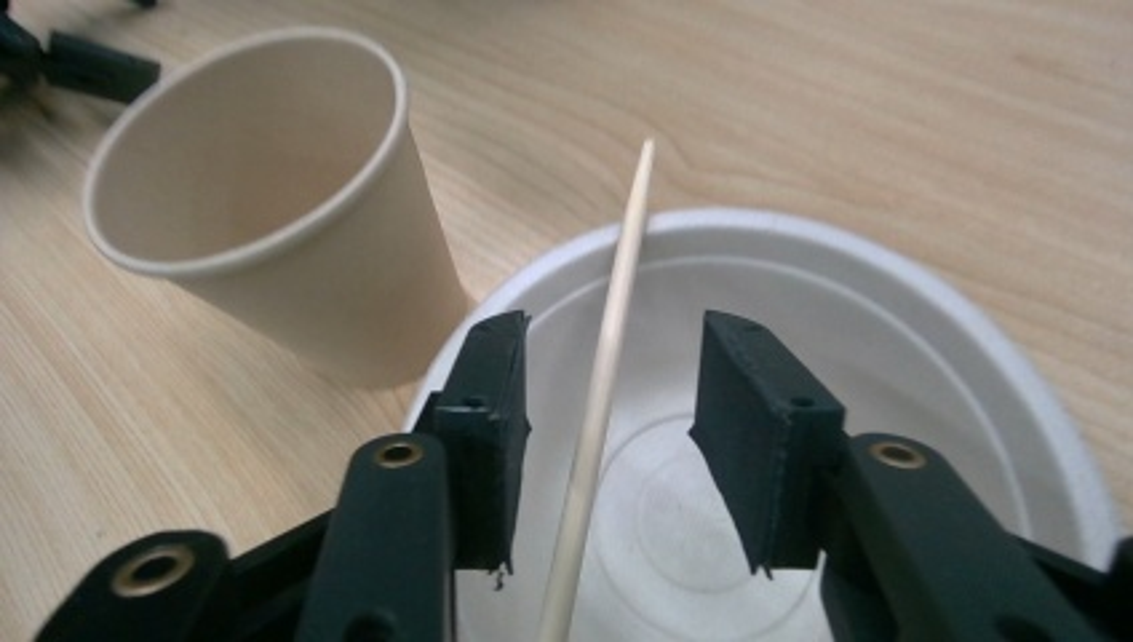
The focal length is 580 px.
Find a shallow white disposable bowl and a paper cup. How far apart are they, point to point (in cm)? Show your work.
Shallow white disposable bowl: at (925, 373), depth ≈ 12.9 cm
Paper cup: at (260, 201), depth ≈ 17.0 cm
Gap across the image ≈ 17.6 cm
Depth gap = 17.0 − 12.9 = 4.1 cm
Distance = √(gap across the image² + depth gap²) = √(17.6² + 4.1²) = 18.1 cm
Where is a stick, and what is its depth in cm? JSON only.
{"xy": [591, 437], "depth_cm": 9.5}
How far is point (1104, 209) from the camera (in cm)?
18.0
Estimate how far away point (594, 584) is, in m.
0.149
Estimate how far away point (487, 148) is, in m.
0.234
